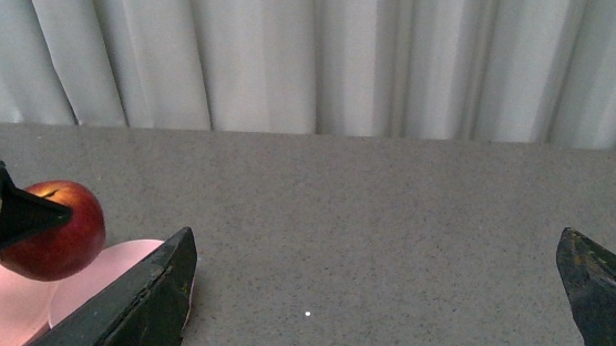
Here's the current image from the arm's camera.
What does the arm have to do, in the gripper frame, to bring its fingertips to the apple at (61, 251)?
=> left: 21.2 cm, down: 16.8 cm, forward: 16.6 cm
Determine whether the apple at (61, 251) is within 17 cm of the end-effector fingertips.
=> no
